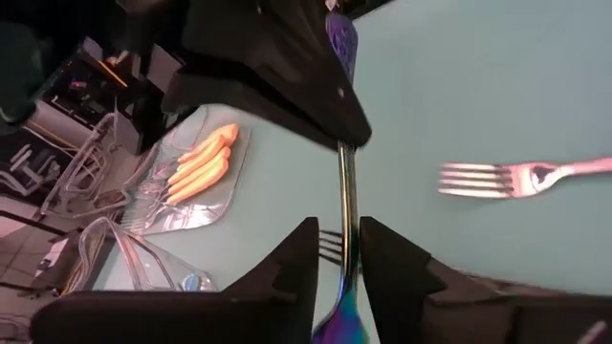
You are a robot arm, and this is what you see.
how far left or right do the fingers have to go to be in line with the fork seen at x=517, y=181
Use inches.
Something like 4.6 inches to the right.
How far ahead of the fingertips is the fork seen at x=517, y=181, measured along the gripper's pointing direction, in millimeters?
Around 77 millimeters forward.
